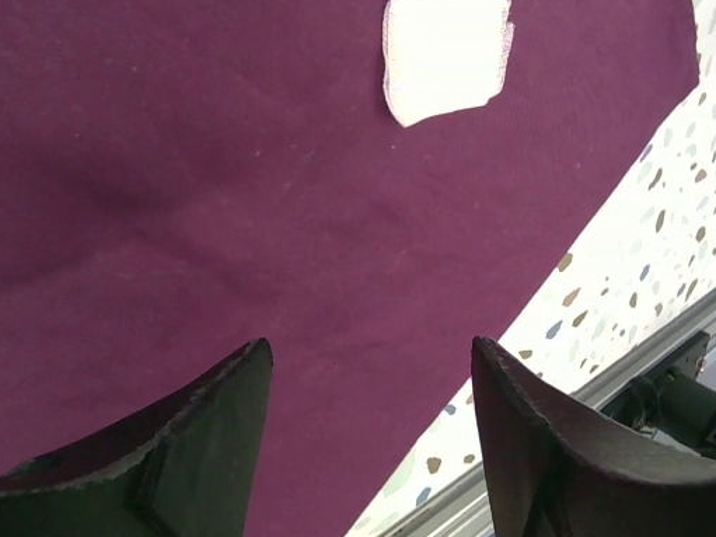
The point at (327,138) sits 21.1cm from the camera.
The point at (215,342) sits 21.9cm from the camera.
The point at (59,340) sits 18.4cm from the camera.
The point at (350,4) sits 19.4cm from the camera.
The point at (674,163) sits 39.8cm from the camera.
